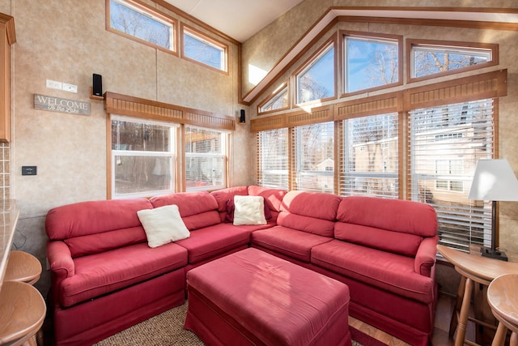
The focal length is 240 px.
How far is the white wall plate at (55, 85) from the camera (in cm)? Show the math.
Edge pixels: (45, 83), (62, 86)
Physical size ≈ 18.8 cm
Size in pixels = sqrt((62 - 45)^2 + (86 - 83)^2) = 17 px
Depth = focal length * physical size / size in pixels = 240 * 18.8 / 17 = 265.4 cm
